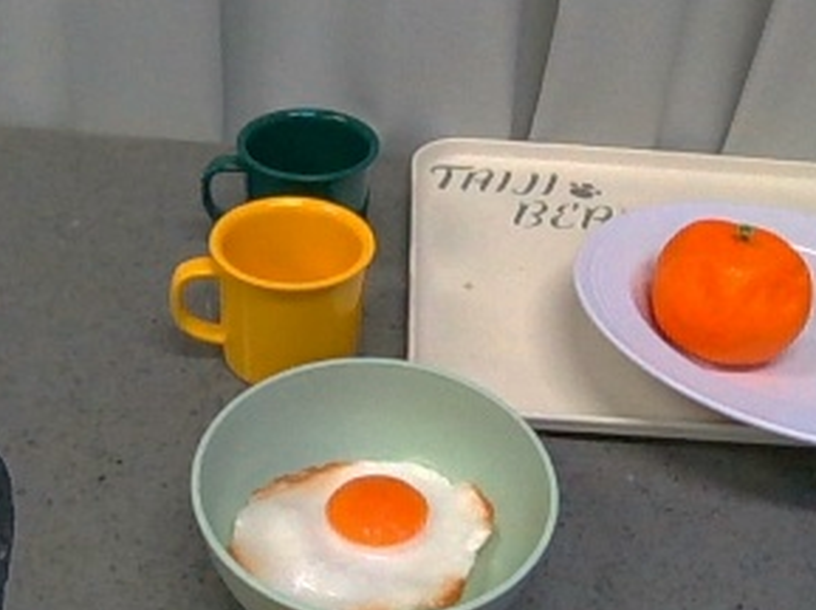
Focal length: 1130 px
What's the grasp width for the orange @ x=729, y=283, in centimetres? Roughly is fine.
7 cm.
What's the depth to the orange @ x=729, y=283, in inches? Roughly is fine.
21 in.
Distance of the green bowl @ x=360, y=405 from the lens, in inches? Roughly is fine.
18 in.
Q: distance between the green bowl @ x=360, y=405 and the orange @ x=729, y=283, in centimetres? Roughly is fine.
19 cm.
